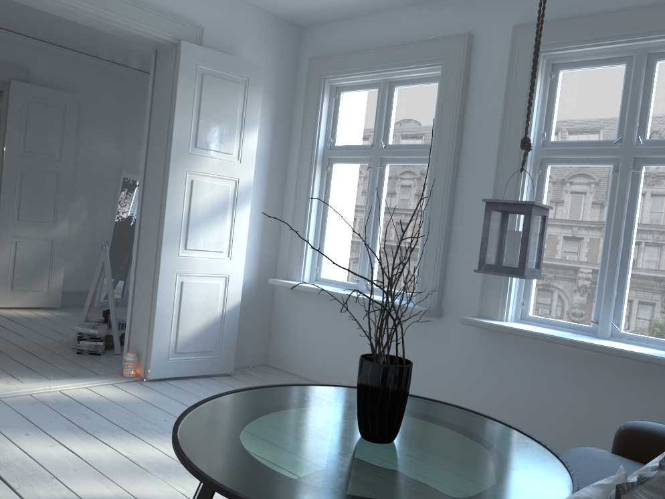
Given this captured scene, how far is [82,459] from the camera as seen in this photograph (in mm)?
2737

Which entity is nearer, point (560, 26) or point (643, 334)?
point (643, 334)

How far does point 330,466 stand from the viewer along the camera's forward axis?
1704 mm

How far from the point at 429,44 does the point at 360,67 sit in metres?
0.58

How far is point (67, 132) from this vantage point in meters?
6.40

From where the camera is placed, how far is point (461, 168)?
12.6 ft

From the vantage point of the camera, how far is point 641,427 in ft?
7.55

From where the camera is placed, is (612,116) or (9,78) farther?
(9,78)

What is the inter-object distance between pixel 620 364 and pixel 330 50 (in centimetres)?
308

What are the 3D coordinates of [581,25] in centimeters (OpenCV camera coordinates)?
(139, -125, 333)

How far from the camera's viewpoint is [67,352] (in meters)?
4.65

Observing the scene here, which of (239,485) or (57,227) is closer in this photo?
(239,485)

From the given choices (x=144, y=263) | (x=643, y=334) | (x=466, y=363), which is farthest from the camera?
(x=144, y=263)

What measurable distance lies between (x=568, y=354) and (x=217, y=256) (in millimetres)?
2456

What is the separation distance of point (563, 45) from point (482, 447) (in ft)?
7.99

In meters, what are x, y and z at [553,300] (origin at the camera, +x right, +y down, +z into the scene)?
(1.30, 0.30, 3.49)

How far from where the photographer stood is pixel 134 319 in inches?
167

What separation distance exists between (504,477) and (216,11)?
3715 millimetres

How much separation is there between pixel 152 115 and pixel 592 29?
288 centimetres

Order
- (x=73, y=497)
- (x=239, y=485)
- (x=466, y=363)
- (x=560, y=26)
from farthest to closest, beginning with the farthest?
1. (x=466, y=363)
2. (x=560, y=26)
3. (x=73, y=497)
4. (x=239, y=485)

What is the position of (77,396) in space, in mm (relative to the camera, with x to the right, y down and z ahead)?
(-1561, 903, 3614)

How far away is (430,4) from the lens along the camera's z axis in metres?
4.08

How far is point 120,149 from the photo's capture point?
703 centimetres
